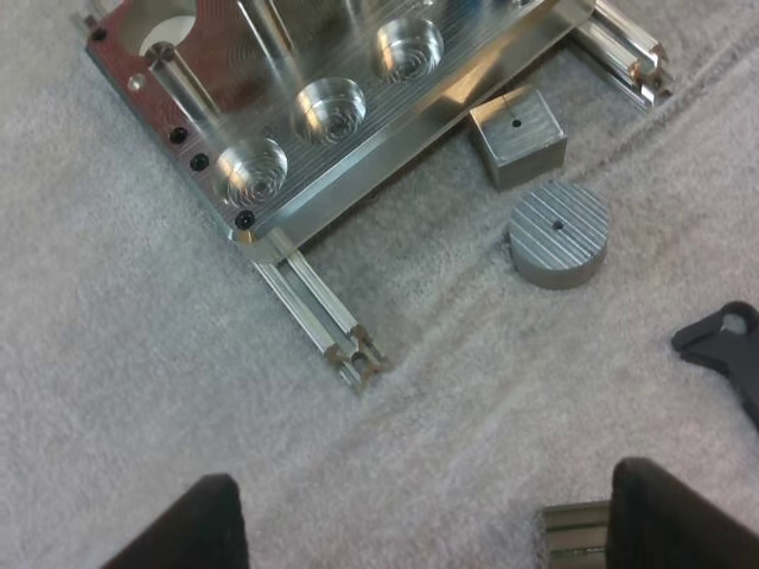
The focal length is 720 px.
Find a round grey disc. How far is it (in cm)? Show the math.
Location: (560, 224)
Edges: (558, 181), (558, 288)
Apparent size = 288 - 181 = 107 px
Actual size ≈ 5.5 cm
Depth = focal length · actual size / apparent size = 720 · 5.5 / 107 = 37.0 cm
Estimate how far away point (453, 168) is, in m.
0.419
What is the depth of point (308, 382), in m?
0.391
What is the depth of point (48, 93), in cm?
49.5
